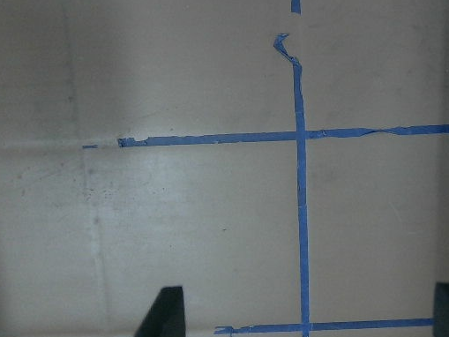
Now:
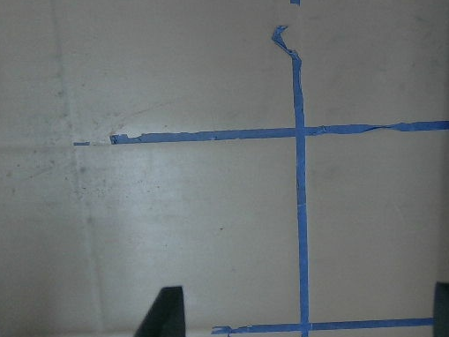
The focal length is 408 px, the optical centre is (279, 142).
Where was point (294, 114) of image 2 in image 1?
[295, 118]
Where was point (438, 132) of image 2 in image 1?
[434, 136]
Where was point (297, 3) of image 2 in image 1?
[298, 12]
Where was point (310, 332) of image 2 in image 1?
[311, 332]
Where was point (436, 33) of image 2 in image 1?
[431, 41]
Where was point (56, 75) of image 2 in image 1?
[67, 80]
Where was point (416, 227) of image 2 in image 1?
[414, 228]
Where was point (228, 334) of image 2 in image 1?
[231, 334]
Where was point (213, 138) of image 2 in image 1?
[216, 142]
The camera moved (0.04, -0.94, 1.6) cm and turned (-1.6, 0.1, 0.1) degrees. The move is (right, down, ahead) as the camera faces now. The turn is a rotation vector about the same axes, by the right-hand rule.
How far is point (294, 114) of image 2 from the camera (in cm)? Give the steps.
In image 1: (295, 118)
Lens distortion: small
Without the rotation = (295, 118) rotated by (1.6, -0.1, -0.1) degrees = (294, 107)
Disparity in y = 107 - 114 = -7 px, too small to triangulate
Estimated depth ≈ 44.6 cm
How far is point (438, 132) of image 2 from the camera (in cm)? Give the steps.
In image 1: (434, 136)
Lens distortion: small
Without the rotation = (434, 136) rotated by (1.6, -0.1, -0.1) degrees = (433, 124)
Disparity in y = 124 - 132 = -8 px, too small to triangulate
Estimated depth ≈ 45.0 cm
